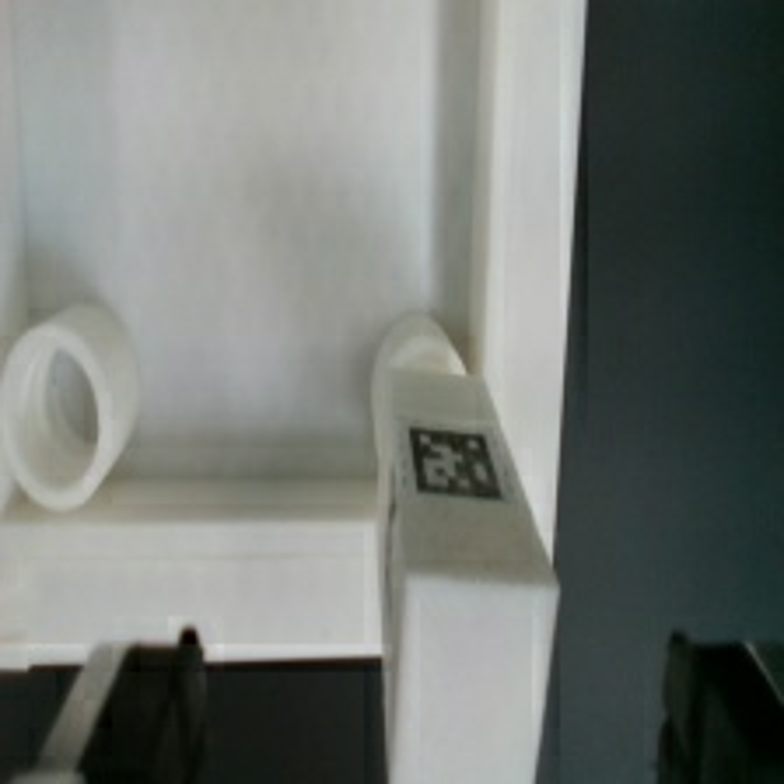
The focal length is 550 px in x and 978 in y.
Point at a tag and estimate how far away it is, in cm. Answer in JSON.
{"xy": [449, 463], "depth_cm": 13.2}
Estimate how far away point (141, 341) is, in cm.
19.1
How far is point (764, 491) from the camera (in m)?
0.226
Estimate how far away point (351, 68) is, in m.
0.187
